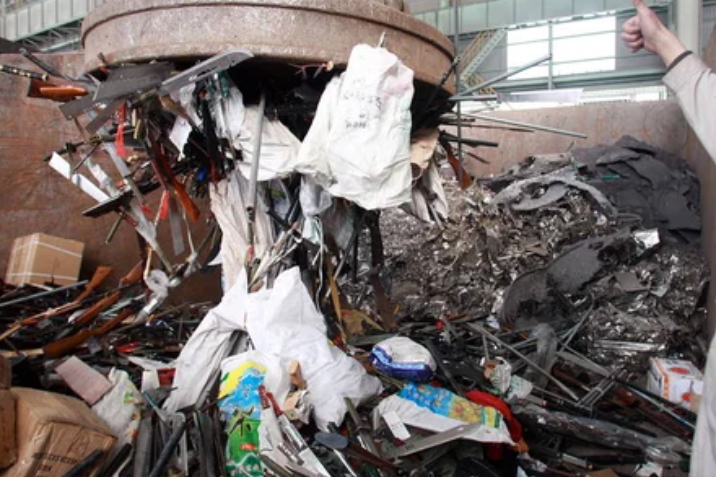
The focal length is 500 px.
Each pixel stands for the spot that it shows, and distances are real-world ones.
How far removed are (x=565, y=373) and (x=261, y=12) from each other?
3162mm

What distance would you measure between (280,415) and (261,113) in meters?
1.46

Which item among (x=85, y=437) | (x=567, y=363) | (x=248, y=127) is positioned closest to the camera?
(x=85, y=437)

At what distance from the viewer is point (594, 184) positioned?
6265 mm

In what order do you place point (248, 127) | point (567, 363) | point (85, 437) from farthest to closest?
point (567, 363) > point (248, 127) > point (85, 437)

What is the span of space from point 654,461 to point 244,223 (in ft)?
8.64

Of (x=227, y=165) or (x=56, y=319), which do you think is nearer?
(x=227, y=165)

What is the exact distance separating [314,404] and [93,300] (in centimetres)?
333

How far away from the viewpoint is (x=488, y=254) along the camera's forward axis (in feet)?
19.5

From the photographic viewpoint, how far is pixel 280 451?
2205mm

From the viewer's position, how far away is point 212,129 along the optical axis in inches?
103

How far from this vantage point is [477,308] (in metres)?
5.24

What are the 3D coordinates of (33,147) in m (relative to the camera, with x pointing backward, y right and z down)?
(-5.29, -3.25, -0.93)

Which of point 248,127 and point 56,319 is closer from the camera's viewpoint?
point 248,127

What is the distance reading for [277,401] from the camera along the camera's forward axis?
2.37 m

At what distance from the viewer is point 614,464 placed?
107 inches

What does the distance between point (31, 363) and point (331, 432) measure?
2.09 meters

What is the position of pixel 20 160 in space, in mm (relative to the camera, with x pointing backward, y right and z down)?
(-5252, -3351, -791)

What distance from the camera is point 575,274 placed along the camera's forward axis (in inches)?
186

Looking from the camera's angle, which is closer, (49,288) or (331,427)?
(331,427)

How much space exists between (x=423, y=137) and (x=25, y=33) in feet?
65.5

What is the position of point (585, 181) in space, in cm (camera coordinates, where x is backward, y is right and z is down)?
(-637, 302, -76)

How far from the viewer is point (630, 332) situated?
4189 mm
